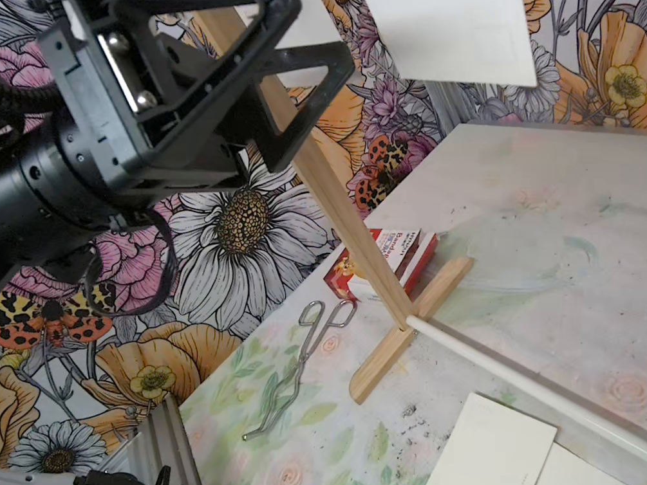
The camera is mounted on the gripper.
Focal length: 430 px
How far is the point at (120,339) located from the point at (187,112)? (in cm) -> 61.2 cm
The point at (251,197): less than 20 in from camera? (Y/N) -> N
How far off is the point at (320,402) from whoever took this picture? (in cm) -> 54.1 cm
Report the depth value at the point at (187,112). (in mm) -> 180 mm
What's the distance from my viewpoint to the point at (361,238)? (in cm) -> 44.9 cm
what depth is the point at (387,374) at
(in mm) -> 505 mm
